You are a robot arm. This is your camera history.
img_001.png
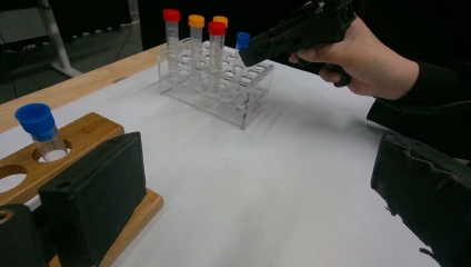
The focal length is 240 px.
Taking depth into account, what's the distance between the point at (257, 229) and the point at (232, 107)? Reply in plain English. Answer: I'd say 0.172 m.
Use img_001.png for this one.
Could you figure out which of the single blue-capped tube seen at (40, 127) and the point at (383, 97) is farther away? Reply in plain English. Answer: The more distant is the point at (383, 97).
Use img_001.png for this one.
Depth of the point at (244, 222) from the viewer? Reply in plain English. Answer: Depth: 0.235 m.
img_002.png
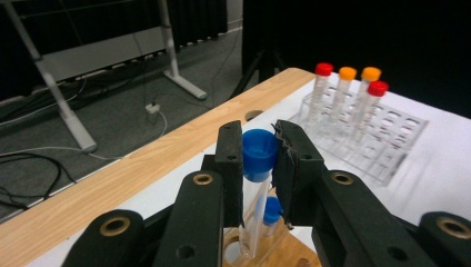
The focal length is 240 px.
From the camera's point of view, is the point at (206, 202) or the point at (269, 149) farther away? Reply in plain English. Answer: The point at (269, 149) is further away.
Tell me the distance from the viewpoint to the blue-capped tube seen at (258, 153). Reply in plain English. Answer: I'd estimate 0.088 m.
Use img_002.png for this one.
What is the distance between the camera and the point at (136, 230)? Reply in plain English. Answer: I'd say 0.055 m.
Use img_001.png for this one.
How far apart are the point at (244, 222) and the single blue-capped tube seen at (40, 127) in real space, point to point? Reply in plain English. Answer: approx 0.180 m
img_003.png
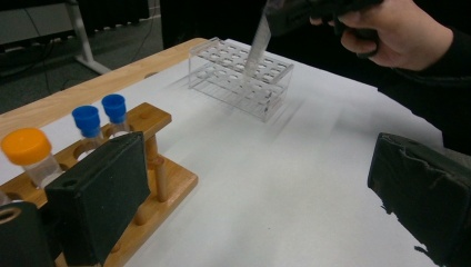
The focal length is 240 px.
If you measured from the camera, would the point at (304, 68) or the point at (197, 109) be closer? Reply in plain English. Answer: That would be the point at (197, 109).
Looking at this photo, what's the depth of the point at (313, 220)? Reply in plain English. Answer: I'd say 0.261 m.
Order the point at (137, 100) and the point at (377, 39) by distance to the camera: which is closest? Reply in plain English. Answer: It's the point at (377, 39).
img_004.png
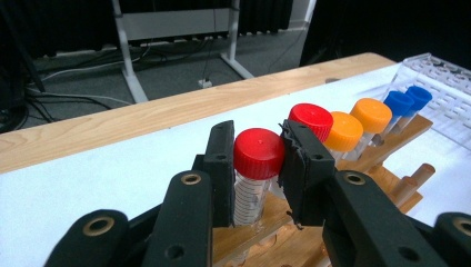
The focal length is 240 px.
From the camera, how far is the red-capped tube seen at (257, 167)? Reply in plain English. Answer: The red-capped tube seen at (257, 167) sits about 0.084 m away.
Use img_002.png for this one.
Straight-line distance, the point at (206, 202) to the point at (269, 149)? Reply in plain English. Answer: About 0.037 m, straight-line.
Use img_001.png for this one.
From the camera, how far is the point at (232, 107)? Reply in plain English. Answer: About 0.343 m.
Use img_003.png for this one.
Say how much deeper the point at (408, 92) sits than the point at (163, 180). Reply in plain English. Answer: My estimate is 0.117 m.
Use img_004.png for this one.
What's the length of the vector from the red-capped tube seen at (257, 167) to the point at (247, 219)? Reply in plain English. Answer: roughly 0.038 m
